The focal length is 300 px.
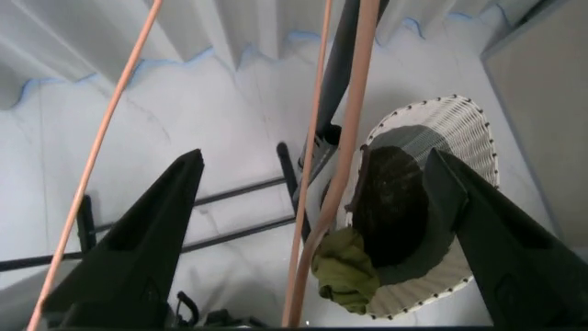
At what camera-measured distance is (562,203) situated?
1.048m

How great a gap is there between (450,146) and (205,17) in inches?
32.44

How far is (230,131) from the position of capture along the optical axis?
3.640 ft

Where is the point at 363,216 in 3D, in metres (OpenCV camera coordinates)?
(0.250, 0.174, 1.045)

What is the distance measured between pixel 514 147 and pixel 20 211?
1.837m

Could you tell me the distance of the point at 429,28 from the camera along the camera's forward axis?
1160mm

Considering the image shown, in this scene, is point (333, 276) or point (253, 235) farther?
point (253, 235)

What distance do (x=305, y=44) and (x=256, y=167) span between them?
0.530m

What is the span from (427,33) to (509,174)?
63.6cm

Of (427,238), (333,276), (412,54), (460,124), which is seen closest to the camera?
(333,276)

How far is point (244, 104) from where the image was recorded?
44.52 inches

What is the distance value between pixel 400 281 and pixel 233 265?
0.555 metres

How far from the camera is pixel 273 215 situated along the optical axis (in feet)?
3.480

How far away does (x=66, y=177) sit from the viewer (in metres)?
1.054

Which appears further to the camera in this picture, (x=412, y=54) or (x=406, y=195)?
(x=412, y=54)

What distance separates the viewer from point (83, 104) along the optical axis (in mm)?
1102

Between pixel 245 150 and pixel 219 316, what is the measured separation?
0.564m

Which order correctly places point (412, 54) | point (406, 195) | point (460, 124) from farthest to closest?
point (412, 54) → point (406, 195) → point (460, 124)

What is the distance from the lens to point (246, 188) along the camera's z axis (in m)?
1.064

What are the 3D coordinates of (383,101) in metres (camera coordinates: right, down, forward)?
(0.355, -0.253, 1.153)

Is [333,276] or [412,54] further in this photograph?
[412,54]

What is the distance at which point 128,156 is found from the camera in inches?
42.40

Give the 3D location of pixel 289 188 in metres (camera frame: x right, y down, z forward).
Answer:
(-0.008, 0.075, 1.059)
